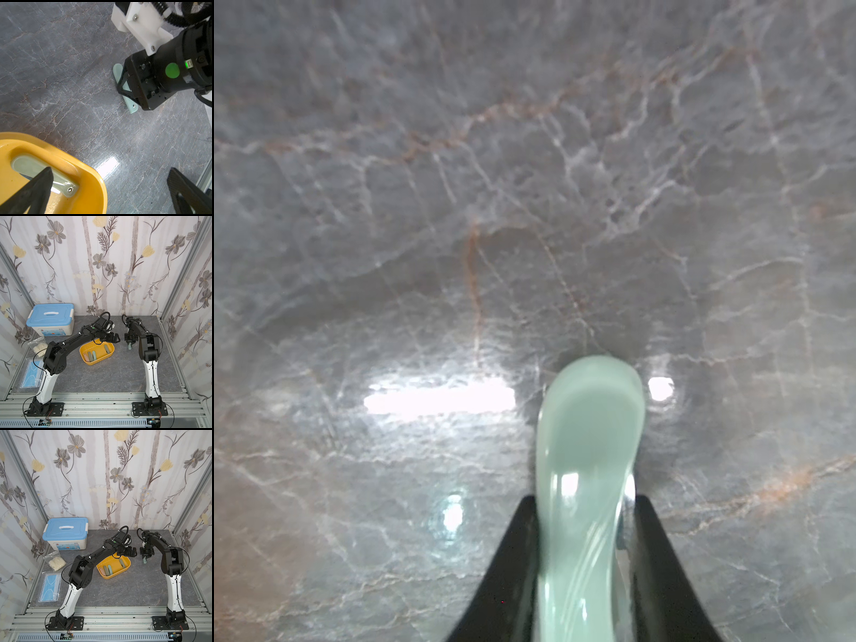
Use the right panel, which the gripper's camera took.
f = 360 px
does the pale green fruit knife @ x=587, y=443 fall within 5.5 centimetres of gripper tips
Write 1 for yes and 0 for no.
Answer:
1
